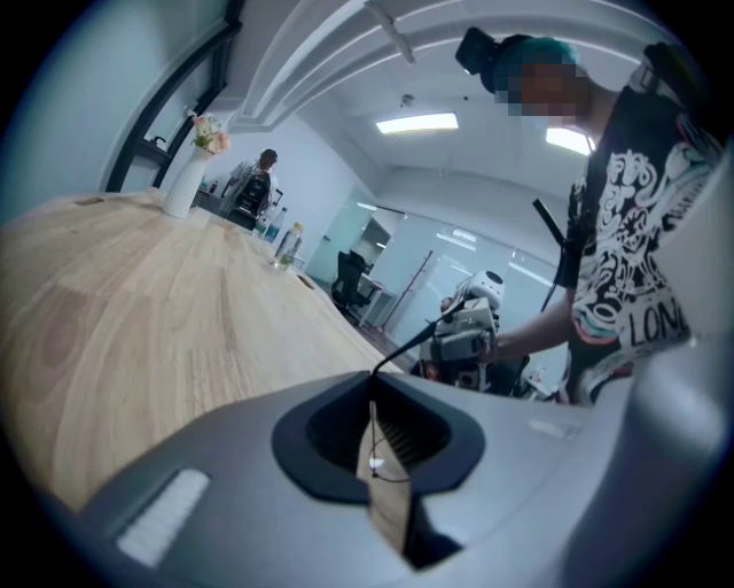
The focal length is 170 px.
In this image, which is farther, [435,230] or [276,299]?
[435,230]

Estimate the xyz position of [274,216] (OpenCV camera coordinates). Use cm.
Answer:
(-58.2, -44.3, 94.6)

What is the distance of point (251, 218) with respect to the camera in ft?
4.413

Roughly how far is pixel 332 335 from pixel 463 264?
10.656 feet

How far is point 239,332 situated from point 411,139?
14.180ft

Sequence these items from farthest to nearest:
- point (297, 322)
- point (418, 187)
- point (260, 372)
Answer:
point (418, 187), point (297, 322), point (260, 372)

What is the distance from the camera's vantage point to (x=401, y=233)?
152.30 inches

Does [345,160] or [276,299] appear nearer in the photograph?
[276,299]

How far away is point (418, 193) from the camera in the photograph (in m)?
3.829

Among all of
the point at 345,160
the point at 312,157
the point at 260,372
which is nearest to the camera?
the point at 260,372

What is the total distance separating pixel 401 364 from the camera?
2.424 metres

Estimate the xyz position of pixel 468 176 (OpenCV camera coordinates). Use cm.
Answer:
(219.9, -248.6, 313.9)

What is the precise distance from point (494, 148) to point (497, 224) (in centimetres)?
134.7

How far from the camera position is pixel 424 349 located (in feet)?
0.756

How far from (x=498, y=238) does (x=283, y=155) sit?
4.190m

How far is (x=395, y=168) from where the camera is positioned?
4434mm

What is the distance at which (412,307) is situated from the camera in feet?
10.710

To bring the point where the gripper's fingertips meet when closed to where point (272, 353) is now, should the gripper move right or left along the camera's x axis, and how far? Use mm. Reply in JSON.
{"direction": "left", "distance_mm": 133}

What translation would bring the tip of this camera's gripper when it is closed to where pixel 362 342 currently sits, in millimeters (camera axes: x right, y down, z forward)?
(-23, 76, 290)

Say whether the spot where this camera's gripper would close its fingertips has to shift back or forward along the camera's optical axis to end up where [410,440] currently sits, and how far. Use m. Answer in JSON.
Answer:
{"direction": "back", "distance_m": 0.036}

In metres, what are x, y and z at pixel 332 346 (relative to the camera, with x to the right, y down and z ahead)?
(-0.069, 0.107, 0.307)

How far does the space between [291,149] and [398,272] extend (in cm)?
323.7

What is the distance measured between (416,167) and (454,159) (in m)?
1.207

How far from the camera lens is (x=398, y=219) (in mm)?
4176

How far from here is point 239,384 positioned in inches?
5.12

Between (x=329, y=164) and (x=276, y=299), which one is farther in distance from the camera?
(x=329, y=164)

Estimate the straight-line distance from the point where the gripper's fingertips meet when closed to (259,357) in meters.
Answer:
0.157
